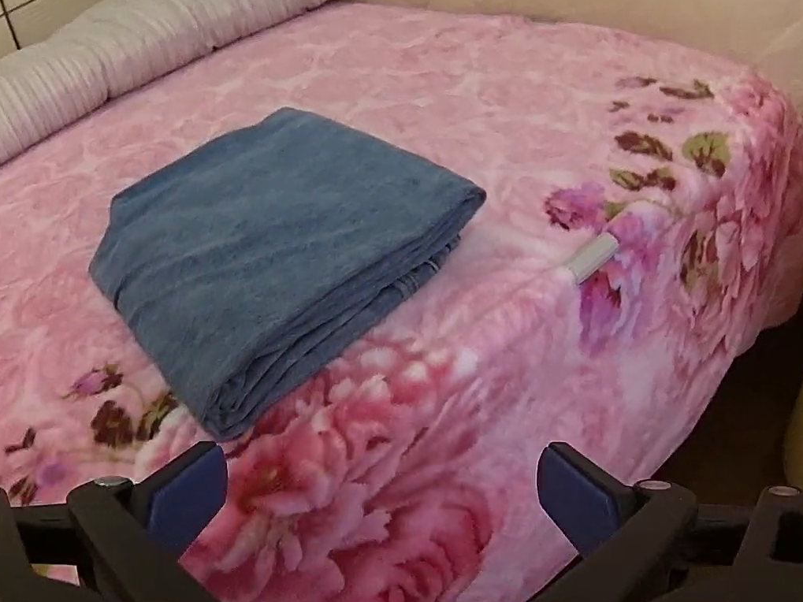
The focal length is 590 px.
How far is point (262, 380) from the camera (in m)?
0.337
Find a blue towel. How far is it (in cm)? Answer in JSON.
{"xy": [257, 255], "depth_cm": 38.1}
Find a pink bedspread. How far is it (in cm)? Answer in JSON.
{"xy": [384, 490], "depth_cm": 33.8}
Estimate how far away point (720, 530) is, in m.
0.077
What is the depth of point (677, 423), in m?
0.541
